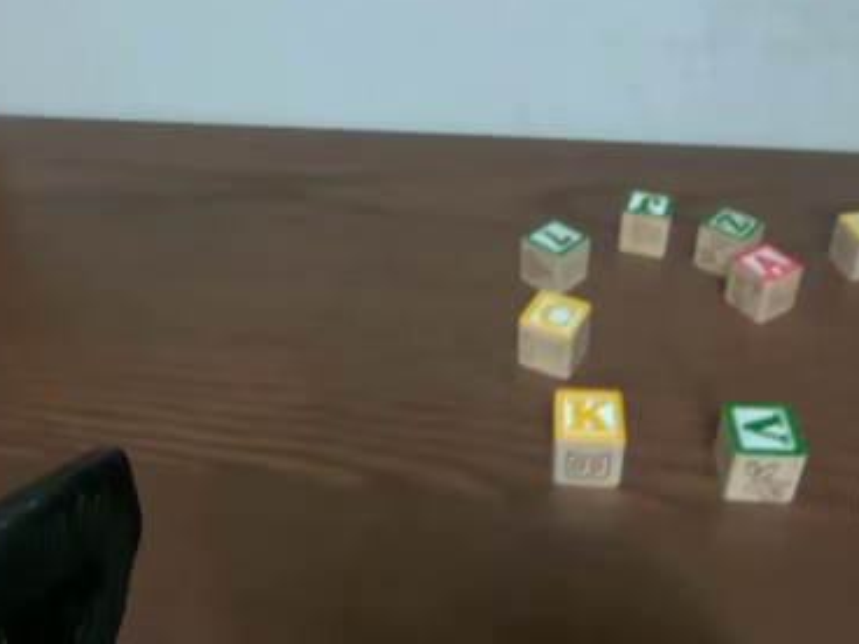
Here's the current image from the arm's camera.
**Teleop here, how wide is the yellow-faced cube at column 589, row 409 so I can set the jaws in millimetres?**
30 mm.

